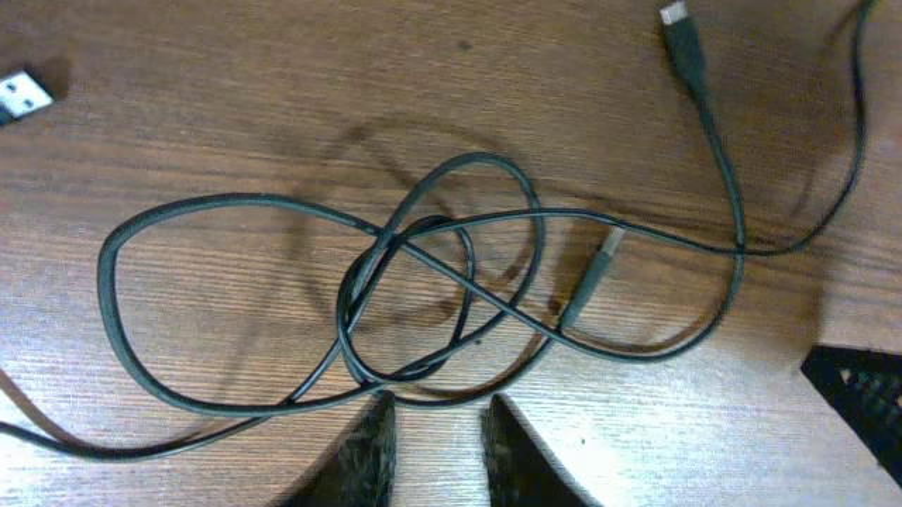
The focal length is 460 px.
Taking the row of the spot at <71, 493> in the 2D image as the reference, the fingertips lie above it.
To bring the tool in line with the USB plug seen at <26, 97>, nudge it left.
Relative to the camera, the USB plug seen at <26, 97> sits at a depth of 152 mm.
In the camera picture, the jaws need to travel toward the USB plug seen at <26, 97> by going up.
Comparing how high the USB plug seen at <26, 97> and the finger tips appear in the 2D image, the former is higher.
